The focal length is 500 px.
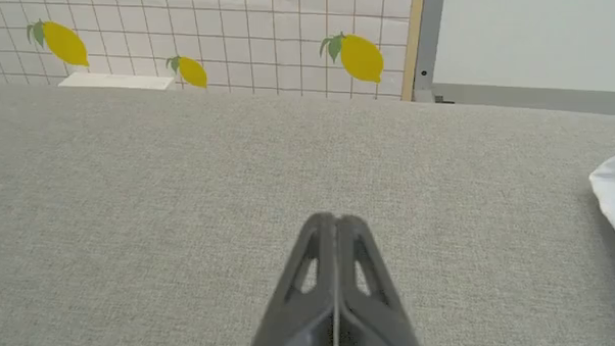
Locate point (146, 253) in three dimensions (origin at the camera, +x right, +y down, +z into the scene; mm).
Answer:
(-89, 45, 279)

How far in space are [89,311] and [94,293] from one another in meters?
0.01

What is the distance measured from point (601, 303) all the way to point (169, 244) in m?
0.24

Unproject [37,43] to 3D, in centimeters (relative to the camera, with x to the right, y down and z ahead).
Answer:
(-55.5, -26.7, 103.5)

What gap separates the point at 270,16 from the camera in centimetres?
93.1

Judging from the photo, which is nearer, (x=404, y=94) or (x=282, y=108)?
(x=282, y=108)

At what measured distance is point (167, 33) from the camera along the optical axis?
979 mm

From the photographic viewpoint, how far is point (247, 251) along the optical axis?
0.919 feet

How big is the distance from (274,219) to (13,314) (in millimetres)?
144

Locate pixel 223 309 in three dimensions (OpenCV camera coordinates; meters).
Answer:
(-0.042, 0.068, 0.248)

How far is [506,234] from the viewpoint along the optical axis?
0.30 metres

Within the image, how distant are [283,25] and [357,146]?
2.031 feet

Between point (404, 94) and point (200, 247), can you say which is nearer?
point (200, 247)

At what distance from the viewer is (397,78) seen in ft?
3.16

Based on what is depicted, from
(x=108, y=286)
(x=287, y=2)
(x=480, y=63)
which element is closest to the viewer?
(x=108, y=286)

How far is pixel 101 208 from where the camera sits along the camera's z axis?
0.31 meters

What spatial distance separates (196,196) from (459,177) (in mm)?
178

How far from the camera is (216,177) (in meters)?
0.34

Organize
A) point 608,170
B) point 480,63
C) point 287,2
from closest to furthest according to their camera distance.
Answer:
point 608,170 → point 287,2 → point 480,63

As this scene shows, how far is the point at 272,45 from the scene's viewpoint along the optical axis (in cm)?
96.1

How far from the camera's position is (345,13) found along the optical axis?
2.971ft

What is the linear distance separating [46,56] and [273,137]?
86.9 centimetres
